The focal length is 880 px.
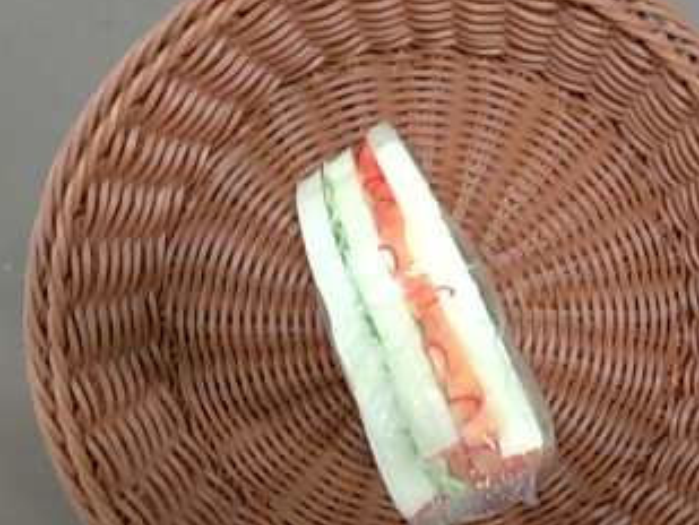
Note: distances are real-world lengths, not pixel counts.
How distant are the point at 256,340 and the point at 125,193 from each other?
0.078 meters

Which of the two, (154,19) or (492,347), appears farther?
(154,19)

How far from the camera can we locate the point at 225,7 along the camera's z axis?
315 mm

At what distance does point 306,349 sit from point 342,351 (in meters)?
0.083

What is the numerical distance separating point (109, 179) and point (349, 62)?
0.339 ft

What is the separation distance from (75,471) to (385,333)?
13.7cm

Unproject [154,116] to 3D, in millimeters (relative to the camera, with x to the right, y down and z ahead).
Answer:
(-70, -54, 335)

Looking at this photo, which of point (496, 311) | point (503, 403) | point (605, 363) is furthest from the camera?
point (605, 363)

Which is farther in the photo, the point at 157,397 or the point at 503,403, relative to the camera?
the point at 157,397

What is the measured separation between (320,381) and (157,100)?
0.415 ft

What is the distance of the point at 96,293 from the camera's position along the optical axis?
1.136 ft

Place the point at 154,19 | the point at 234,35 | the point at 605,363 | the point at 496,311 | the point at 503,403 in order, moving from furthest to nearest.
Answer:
the point at 154,19 > the point at 605,363 > the point at 234,35 > the point at 496,311 > the point at 503,403

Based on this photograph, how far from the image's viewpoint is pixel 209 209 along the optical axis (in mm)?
366

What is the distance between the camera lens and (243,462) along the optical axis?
1.228 feet

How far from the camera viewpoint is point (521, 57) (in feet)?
1.131

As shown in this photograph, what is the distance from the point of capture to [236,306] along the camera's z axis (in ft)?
1.206

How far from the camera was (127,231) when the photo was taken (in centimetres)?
35.3

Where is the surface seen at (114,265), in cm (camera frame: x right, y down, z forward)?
(-8.9, 0.1, 35.1)

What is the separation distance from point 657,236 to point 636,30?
89 mm

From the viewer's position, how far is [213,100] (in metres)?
0.349

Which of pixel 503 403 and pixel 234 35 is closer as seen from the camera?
pixel 503 403

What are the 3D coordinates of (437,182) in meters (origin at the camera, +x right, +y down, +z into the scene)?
(0.036, -0.032, 0.349)

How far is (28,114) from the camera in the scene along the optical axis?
0.384 metres
